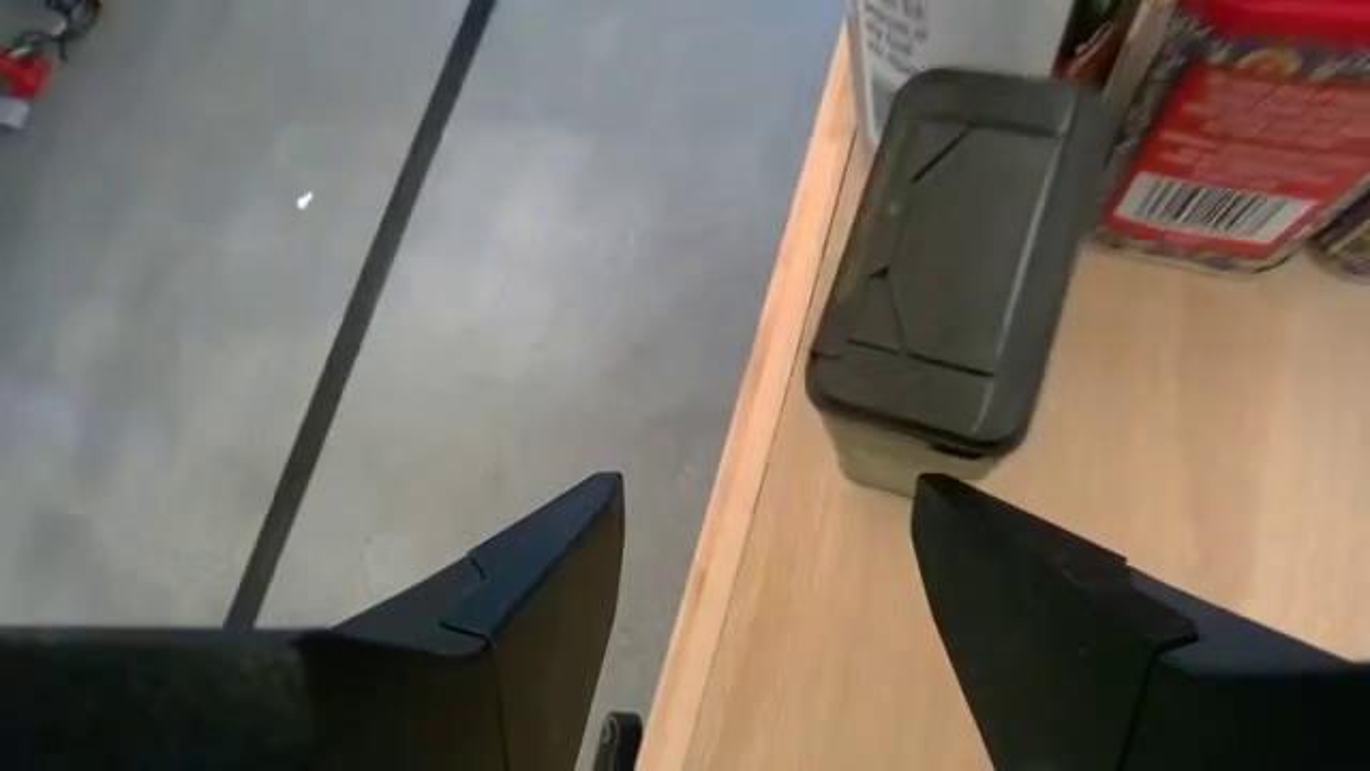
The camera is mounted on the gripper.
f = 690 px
Can you estimate how wide the dark tin actually is (centimetres)? Answer in a sentence. It measures about 3.0 cm.
